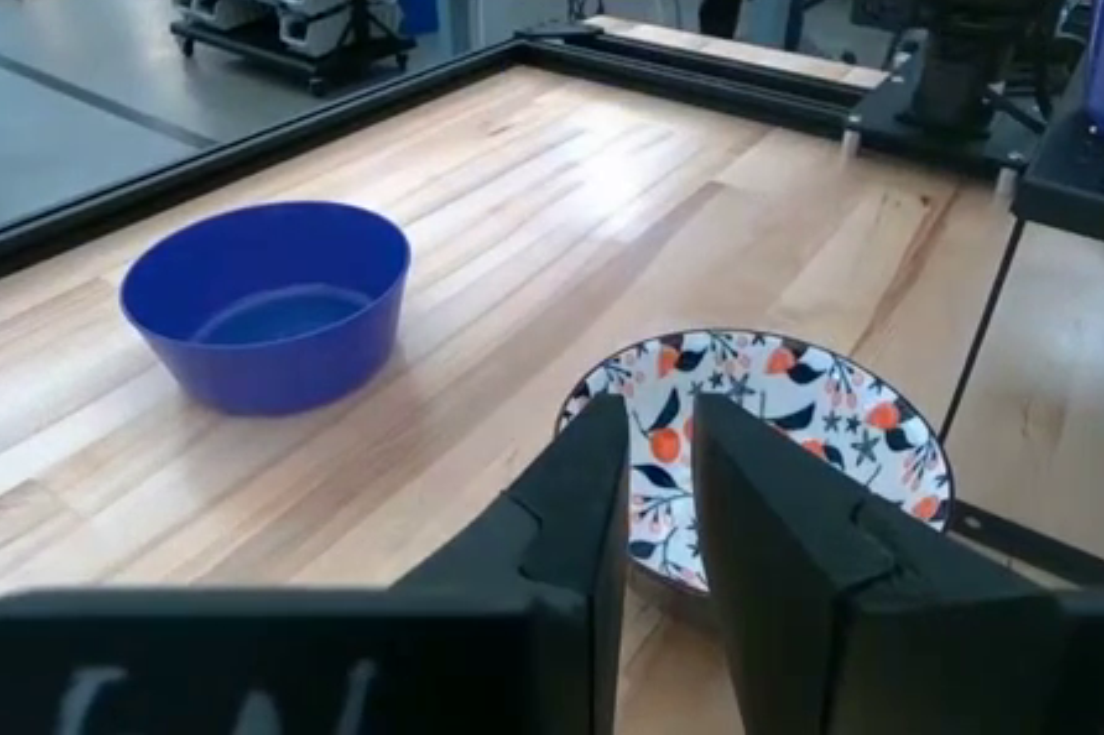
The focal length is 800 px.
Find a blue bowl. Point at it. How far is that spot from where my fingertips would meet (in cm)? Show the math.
Where the fingertips would meet: pixel (665, 438), depth ≈ 11.0 cm
Blue bowl: pixel (263, 298), depth ≈ 39.7 cm
Forward = object depth - fingertip depth = 39.7 - 11.0 = 28.7 cm
Right of the fingertips ≈ -17.2 cm
Down from the fingertips ≈ -1.9 cm
Total distance = √(forward² + right² + down²) = √(28.7² + (-17.2)² + (-1.9)²) = 33.5 cm
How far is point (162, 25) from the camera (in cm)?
373.2
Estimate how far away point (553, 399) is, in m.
0.35
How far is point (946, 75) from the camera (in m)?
0.53
